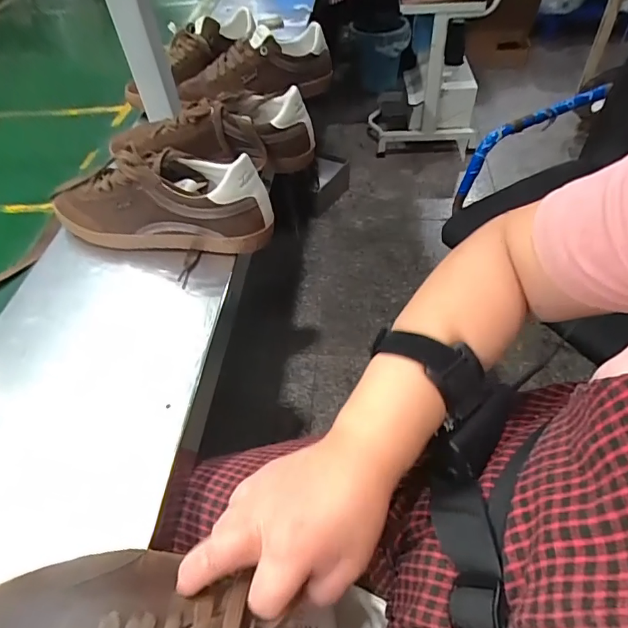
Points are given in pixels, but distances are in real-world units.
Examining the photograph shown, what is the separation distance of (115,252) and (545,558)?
0.503 metres

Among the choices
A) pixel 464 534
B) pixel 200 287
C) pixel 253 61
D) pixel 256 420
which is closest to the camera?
pixel 464 534

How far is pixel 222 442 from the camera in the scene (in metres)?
1.121

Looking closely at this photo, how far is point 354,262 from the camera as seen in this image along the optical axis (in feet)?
4.918

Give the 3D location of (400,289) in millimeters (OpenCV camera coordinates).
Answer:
(269, -77, 1428)

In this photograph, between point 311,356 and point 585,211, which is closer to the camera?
point 585,211

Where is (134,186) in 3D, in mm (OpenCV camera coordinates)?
(-188, -134, 480)

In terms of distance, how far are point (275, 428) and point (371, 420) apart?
907mm

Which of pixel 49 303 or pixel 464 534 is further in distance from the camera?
pixel 49 303

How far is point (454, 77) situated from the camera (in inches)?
66.83

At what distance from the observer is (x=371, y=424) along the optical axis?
0.279 metres

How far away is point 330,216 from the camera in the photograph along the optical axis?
5.380 ft

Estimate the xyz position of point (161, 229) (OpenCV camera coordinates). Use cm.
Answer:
(-16.5, -9.1, 49.6)

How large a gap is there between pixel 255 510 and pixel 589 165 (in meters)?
1.280

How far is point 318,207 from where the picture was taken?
1.638 m

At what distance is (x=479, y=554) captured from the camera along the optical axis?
250mm

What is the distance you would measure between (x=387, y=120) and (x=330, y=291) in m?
0.854

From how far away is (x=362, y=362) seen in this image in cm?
126.8

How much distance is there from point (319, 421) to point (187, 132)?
2.590 feet

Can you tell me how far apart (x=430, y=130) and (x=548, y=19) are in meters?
0.661

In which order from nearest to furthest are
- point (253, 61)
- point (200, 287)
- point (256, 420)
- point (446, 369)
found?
point (446, 369), point (200, 287), point (253, 61), point (256, 420)

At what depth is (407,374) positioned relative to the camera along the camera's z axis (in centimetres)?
29.2

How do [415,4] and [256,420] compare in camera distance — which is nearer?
[256,420]
